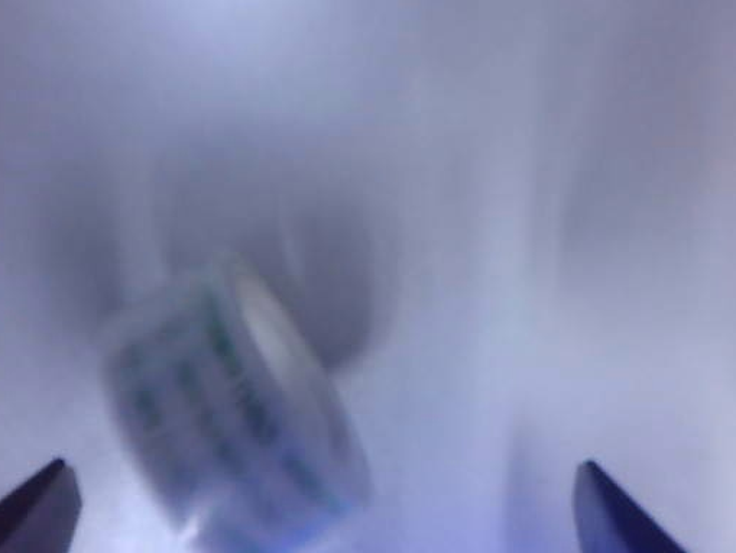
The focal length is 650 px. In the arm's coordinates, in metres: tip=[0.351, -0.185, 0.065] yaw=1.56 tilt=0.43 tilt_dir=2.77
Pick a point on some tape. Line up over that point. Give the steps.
Tape: at (232, 401)
Going straight down, the gripper lands at: (322, 467)
Offset right in the image ~ -0.012 m
Offset up in the image ~ 0.010 m
Image right, in the arm's axes = (cos(yaw), sin(yaw)) = (cos(1.56), sin(1.56)) = (0.011, 1.000)
Image up, in the arm's axes = (-sin(yaw), cos(yaw)) = (-1.000, 0.011)
Move = offset right * image right + offset up * image up = -0.012 * (0.011, 1.000) + 0.010 * (-1.000, 0.011) = (-0.010, -0.012) m
Target = tip + move = (0.351, -0.185) + (-0.010, -0.012) = (0.341, -0.197) m
Distance to move = sqrt((-0.010)**2 + (-0.012)**2) = 0.016 m
Lined up to begin with (within 0.02 m)? 0.016 < 0.02, so yes
